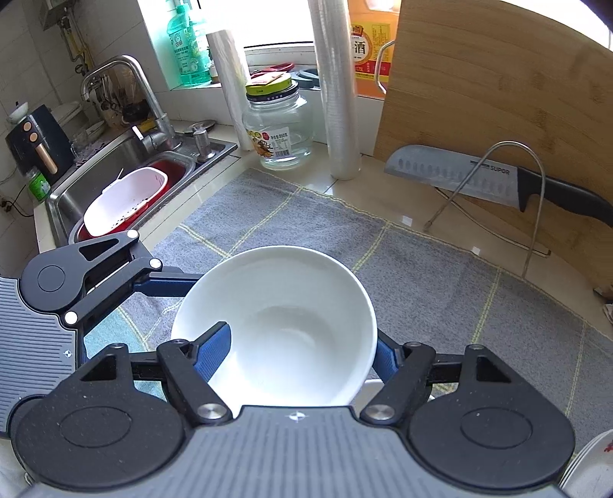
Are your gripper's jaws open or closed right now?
My gripper is open, with its jaws apart.

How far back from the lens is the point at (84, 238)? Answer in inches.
19.2 inches

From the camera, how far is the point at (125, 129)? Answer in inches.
33.2 inches

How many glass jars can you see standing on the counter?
One jar

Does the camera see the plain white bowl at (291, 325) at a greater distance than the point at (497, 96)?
no

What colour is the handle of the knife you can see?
Black

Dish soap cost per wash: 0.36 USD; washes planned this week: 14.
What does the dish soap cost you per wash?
The dish soap costs 0.36 USD per wash.

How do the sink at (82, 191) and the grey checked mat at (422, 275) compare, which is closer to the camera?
the grey checked mat

